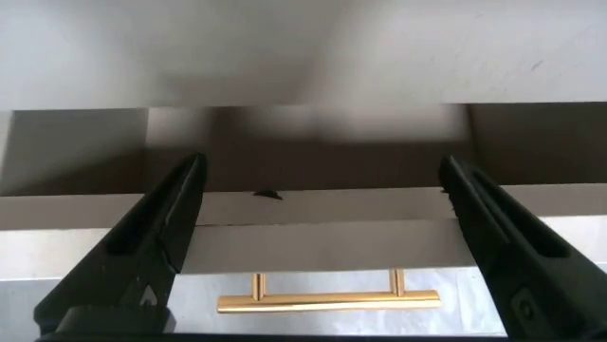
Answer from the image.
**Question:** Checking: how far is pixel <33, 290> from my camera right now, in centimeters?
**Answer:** 59.5 centimeters

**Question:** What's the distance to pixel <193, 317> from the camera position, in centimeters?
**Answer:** 57.5 centimeters

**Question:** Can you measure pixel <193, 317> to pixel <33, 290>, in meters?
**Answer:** 0.321 meters

